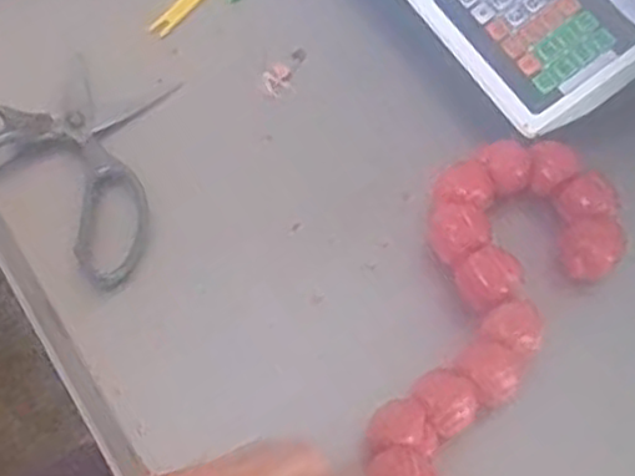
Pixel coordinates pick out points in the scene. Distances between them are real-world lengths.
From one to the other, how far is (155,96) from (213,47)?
6.4 cm

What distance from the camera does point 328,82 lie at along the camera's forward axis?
614 mm

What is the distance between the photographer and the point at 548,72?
1.892ft

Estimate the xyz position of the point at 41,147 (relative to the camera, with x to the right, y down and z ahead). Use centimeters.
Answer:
(-19.4, -6.4, 57.1)

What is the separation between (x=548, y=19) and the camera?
587 millimetres

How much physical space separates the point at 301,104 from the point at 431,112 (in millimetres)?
94

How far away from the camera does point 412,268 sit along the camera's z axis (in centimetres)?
56.6

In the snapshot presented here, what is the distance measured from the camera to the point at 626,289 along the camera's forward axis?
58.9 centimetres

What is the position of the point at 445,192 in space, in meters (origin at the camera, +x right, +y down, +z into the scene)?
(0.083, -0.030, 0.547)

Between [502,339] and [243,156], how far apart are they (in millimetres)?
219

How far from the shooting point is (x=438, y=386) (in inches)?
18.70

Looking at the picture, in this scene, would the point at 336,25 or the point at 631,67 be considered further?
the point at 336,25

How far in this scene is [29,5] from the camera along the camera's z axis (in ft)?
2.091

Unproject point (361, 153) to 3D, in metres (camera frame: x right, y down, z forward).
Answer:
(0.030, -0.060, 0.585)

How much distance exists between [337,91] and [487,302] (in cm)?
19.5

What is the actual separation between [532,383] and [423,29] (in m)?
0.266

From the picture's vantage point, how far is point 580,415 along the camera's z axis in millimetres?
580

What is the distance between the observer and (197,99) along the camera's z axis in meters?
0.603

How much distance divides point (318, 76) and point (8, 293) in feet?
2.848
